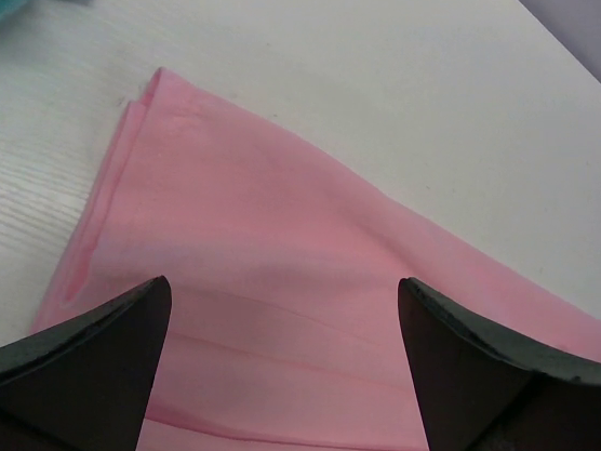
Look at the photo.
> Is pixel column 450, row 244 more in the foreground than pixel column 326, row 240? Answer yes or no.
no
> Let me check the distance from pixel column 450, row 244 to pixel column 326, row 240. In cm, please.
10.7 cm
> Nearer to camera: pixel column 2, row 384, or pixel column 225, row 346?
pixel column 2, row 384
> quick q: pixel column 398, row 158 farther from cam than pixel column 200, row 199? Answer yes or no.
yes
> How far away from the viewer does pixel column 405, row 292 sit? In cm, please.
14.0 cm
> Please estimate how far pixel column 200, row 199 lies from pixel column 398, row 158. In cm, please.
14.1 cm
